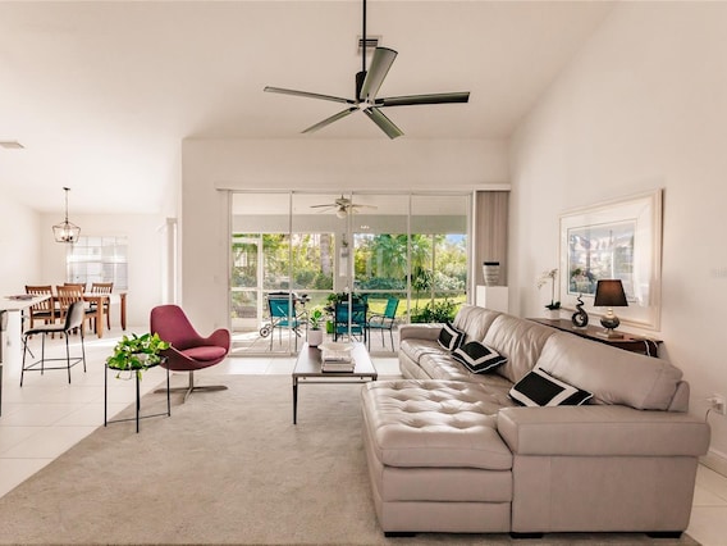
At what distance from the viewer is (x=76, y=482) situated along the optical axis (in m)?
2.50

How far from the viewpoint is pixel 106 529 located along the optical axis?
2.06 m

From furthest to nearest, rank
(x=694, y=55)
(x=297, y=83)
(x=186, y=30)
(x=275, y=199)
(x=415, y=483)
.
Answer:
(x=275, y=199), (x=297, y=83), (x=186, y=30), (x=694, y=55), (x=415, y=483)

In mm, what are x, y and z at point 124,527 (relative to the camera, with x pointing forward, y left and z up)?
(2082, 1179, -1253)

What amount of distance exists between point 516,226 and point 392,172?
186 cm

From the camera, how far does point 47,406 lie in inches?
151

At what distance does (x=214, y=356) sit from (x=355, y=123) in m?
3.43

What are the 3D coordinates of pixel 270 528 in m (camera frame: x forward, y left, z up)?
(2.11, 0.46, -1.26)

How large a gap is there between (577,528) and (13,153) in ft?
26.6

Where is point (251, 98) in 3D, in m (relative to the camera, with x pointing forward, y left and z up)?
(5.08, 1.34, 2.08)

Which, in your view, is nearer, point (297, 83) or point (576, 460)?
point (576, 460)

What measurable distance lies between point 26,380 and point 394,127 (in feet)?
15.9

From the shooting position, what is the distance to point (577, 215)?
14.9 ft

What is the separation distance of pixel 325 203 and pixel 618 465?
4.83m

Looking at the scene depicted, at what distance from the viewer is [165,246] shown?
7.42 m

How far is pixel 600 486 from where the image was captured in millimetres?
2065

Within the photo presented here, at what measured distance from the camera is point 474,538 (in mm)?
2087

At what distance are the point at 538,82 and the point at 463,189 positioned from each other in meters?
1.59

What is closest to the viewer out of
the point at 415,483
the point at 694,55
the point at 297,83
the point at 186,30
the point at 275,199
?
the point at 415,483

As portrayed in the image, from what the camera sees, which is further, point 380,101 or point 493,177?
point 493,177

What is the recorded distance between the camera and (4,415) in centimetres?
358

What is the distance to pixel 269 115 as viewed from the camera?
17.8 feet

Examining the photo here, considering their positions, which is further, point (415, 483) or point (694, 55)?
point (694, 55)
